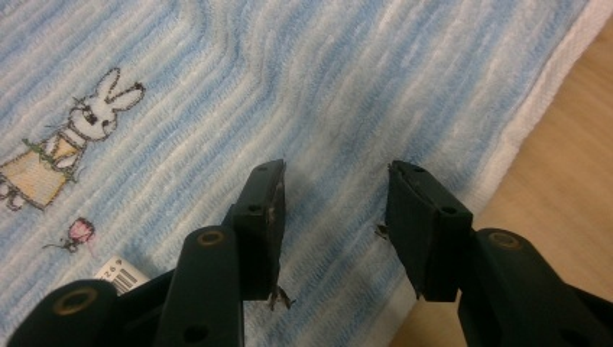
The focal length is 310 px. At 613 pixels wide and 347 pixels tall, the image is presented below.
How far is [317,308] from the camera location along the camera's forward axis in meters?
0.100

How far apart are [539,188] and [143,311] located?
0.132 metres

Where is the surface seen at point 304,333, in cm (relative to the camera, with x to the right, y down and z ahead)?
(0.0, 5.2, 10.3)

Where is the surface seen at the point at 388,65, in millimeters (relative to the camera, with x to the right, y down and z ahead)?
(30, -39, 112)

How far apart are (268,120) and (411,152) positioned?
1.95 inches

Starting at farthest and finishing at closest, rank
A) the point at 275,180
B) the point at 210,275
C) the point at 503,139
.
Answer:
the point at 503,139 → the point at 275,180 → the point at 210,275

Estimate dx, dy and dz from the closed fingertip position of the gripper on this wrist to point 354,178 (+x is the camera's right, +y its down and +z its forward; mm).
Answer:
(7, -7, -13)

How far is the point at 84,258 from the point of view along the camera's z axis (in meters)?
0.095

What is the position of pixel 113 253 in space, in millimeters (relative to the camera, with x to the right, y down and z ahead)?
(-58, 24, 95)

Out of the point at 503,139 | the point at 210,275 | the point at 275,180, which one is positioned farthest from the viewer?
the point at 503,139

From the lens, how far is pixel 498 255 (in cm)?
6.3

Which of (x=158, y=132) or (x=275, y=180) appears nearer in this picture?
(x=275, y=180)

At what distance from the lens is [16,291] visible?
90 mm

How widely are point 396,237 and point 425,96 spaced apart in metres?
0.050

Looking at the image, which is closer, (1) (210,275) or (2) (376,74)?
(1) (210,275)

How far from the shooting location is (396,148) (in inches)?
3.97

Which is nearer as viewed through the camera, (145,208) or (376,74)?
(145,208)

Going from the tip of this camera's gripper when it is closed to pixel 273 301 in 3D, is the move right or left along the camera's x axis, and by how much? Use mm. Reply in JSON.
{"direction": "left", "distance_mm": 18}

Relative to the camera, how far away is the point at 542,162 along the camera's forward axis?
4.64 inches

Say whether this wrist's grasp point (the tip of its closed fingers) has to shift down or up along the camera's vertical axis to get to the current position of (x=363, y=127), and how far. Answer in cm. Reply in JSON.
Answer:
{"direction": "up", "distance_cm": 2.3}

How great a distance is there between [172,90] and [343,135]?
6.5 centimetres

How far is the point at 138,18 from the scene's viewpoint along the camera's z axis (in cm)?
12.4

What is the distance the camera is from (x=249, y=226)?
71 millimetres

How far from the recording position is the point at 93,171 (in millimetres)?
100

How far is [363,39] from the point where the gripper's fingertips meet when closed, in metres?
0.058

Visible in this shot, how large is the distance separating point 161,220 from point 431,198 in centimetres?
7.9

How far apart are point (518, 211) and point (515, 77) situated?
48 mm
